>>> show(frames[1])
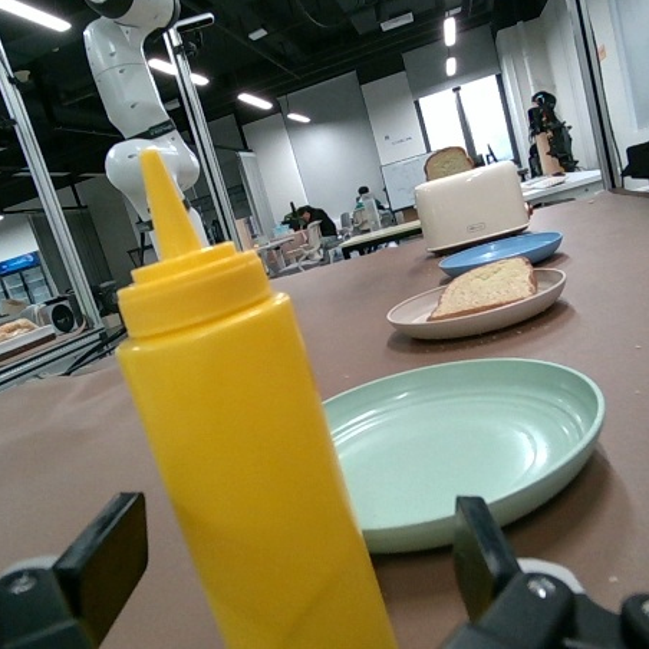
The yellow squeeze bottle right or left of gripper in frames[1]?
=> left
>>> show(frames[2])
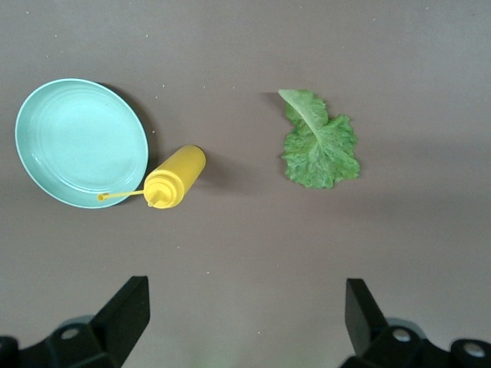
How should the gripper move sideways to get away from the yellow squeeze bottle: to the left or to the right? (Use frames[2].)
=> right
